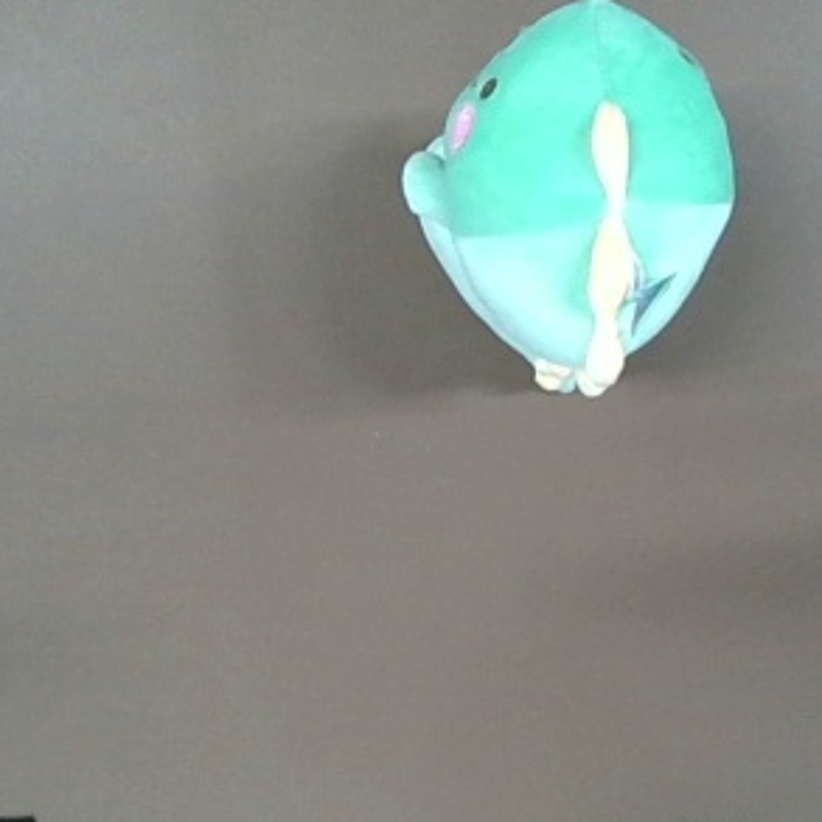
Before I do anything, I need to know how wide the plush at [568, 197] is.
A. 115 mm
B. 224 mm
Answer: A.
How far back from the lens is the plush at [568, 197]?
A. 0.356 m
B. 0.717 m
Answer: A.
